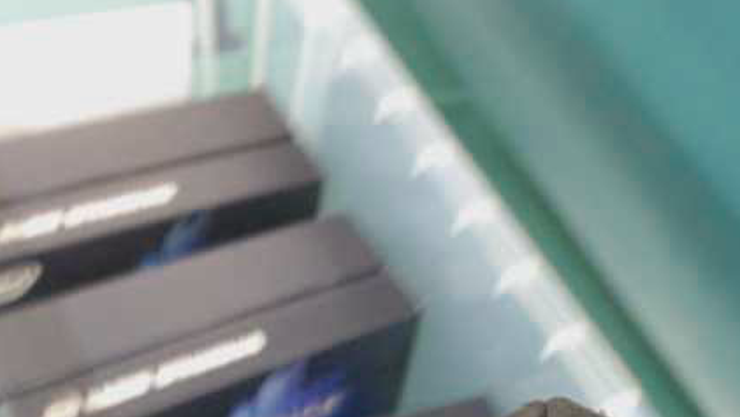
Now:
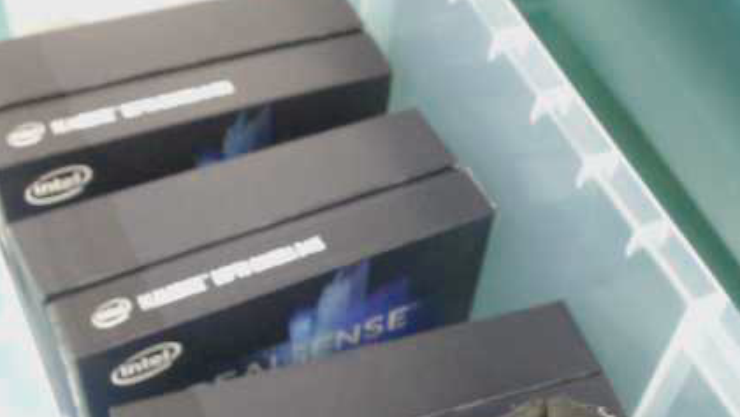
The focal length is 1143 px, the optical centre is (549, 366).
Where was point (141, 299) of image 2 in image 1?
[89, 399]
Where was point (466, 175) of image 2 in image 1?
[394, 278]
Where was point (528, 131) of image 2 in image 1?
[450, 242]
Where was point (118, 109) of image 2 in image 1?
[62, 217]
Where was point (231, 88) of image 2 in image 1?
[169, 195]
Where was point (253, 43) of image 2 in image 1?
[191, 152]
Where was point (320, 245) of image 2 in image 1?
[258, 344]
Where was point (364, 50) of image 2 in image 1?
[294, 157]
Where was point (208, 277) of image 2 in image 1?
[152, 377]
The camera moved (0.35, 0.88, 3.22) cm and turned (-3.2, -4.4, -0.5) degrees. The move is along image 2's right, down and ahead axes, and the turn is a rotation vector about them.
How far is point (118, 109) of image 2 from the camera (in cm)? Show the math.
Match in image 1: (62, 217)
Lens distortion: small
Without the rotation = (62, 217) rotated by (3.2, 4.4, 0.5) degrees = (160, 153)
Parallax in y = 153 − 109 = 44 px
Pixels from centre = 153 − 366 = -213 px
Depth = (focal length × move down − pixels from centre × move ahead) ÷ parallax = (1143 × 0.88 − (-213) × 3.22) ÷ 44 = (1005.84 − (-685.86)) ÷ 44 = 1691.7 ÷ 44 = 38.4 cm
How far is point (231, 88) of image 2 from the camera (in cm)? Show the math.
Match in image 1: (169, 195)
Lens distortion: small
Without the rotation = (169, 195) rotated by (3.2, 4.4, 0.5) degrees = (263, 131)
Parallax in y = 131 − 88 = 43 px
Pixels from centre = 131 − 366 = -235 px
Depth = (focal length × move down − pixels from centre × move ahead) ÷ parallax = (1143 × 0.88 − (-235) × 3.22) ÷ 43 = (1005.84 − (-756.7)) ÷ 43 = 1762.54 ÷ 43 = 41.0 cm
